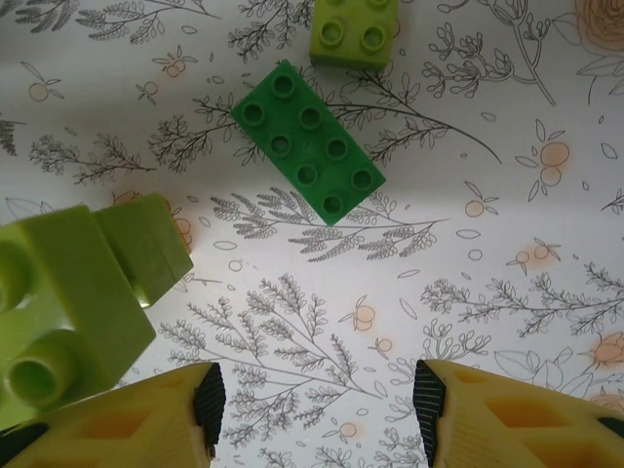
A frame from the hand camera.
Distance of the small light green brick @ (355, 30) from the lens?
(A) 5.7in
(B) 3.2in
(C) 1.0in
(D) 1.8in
A
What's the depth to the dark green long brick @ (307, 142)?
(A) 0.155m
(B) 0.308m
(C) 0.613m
A
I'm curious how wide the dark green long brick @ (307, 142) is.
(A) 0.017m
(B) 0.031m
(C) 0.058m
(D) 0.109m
B
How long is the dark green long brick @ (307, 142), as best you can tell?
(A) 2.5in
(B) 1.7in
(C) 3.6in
A
